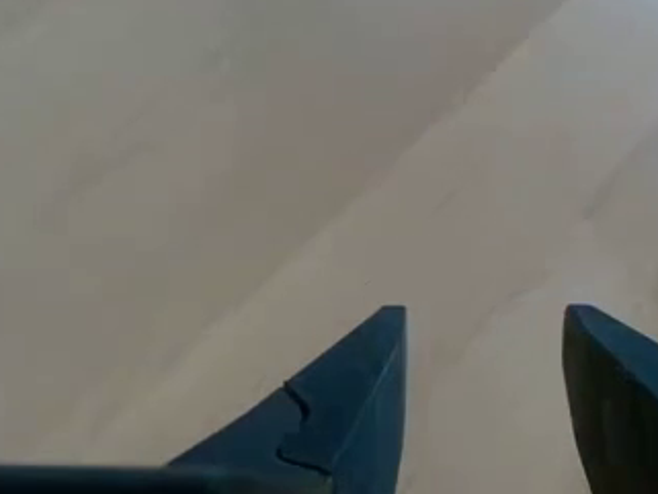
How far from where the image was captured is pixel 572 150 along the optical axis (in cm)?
19.1

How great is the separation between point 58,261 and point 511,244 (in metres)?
0.115

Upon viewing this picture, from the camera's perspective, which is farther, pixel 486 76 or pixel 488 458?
pixel 486 76

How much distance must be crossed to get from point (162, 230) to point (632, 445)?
13.0cm

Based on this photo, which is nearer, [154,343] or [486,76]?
[154,343]

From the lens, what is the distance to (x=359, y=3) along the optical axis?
0.195 m

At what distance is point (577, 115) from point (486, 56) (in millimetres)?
33

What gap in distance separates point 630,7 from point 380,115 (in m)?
0.098

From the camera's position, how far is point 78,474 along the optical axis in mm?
38

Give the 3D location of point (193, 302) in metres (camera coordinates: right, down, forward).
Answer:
(-0.032, 0.013, 0.166)

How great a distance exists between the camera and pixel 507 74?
0.195 metres

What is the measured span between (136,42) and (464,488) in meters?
0.144

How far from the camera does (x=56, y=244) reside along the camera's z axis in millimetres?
166

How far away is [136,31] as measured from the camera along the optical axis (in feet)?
0.602

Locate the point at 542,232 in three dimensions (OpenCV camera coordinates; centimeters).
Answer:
(6.0, -0.4, 18.2)

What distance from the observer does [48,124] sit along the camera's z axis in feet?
0.570

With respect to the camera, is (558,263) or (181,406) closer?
(181,406)

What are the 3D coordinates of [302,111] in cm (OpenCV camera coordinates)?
(-0.7, -3.7, 18.3)

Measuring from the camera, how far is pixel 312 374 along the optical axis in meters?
0.078

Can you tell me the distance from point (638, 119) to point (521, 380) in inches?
3.60

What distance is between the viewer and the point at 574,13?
8.02 inches
